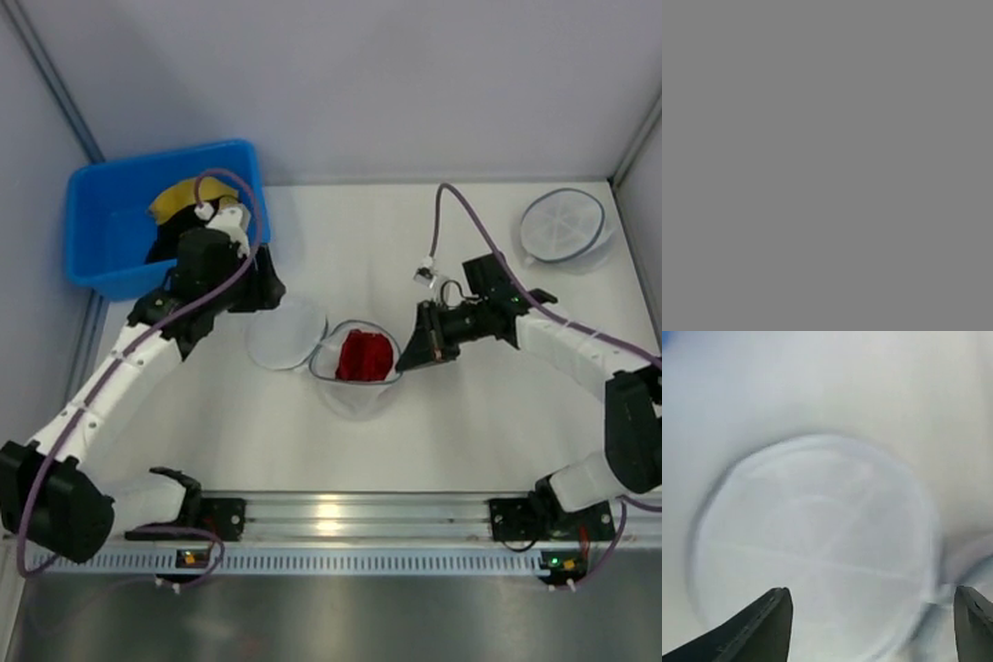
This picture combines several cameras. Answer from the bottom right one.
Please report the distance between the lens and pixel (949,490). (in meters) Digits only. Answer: 0.357
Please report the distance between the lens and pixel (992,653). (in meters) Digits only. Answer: 0.094
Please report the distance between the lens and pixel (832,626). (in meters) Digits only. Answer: 0.330
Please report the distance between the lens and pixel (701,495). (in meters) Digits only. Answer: 0.326
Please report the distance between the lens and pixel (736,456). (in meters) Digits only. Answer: 0.333
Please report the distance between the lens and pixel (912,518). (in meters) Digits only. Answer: 0.349
